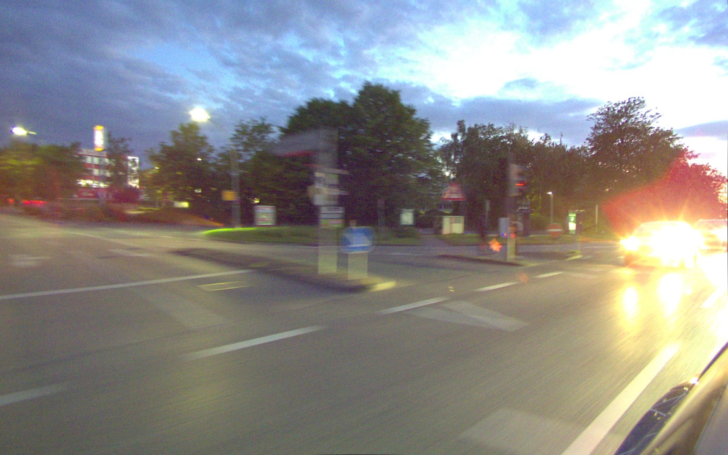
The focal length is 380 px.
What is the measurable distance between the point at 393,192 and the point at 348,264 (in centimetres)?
1879

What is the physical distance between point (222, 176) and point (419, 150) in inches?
976

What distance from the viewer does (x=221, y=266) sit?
11.7 meters

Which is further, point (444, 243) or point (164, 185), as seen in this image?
point (164, 185)

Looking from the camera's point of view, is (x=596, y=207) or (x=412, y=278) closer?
(x=412, y=278)

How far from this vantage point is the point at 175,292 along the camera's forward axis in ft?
26.4

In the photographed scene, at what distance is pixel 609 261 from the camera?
13.5 metres

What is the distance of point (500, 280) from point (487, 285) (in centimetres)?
104

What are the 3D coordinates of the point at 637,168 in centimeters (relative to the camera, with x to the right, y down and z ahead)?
(3434, -648, 4646)

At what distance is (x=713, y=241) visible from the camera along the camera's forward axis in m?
19.6

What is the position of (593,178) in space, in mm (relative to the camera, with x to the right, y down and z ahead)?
(31301, -5776, 50296)

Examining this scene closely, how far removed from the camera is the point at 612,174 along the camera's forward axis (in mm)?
48551

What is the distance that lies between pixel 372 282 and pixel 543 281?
4400mm

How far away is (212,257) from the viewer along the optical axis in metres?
13.5

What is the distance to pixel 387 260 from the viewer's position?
14207 millimetres

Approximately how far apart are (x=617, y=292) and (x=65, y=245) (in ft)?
75.0

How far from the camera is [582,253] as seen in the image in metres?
16.2

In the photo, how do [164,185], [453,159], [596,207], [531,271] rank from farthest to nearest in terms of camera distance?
[453,159] > [164,185] > [596,207] > [531,271]

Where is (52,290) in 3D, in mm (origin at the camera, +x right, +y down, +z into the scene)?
(-6788, 1425, 8327)

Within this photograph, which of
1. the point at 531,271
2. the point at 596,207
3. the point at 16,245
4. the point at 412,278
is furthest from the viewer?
the point at 596,207

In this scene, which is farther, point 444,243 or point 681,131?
point 681,131

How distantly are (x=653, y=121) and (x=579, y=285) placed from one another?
51212 mm

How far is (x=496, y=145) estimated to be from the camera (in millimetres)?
60896
